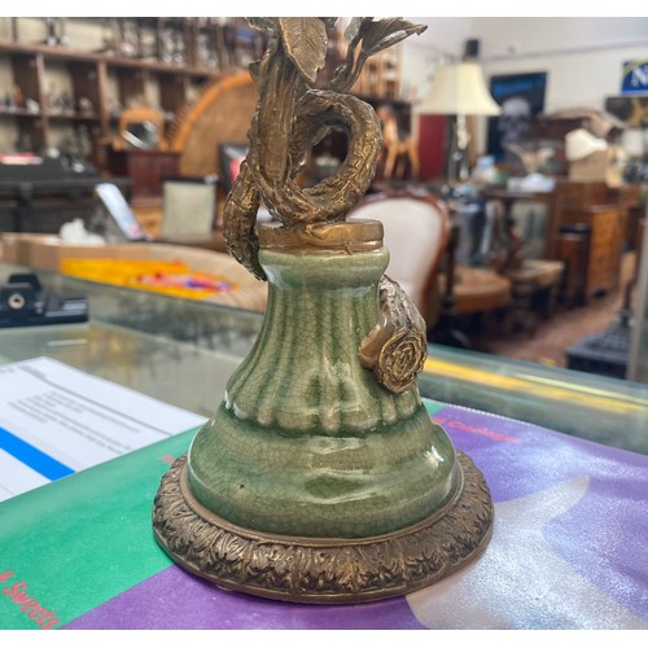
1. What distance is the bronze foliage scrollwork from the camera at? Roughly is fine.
45 cm.
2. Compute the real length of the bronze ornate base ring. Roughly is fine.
I'd put the bronze ornate base ring at 14 cm.
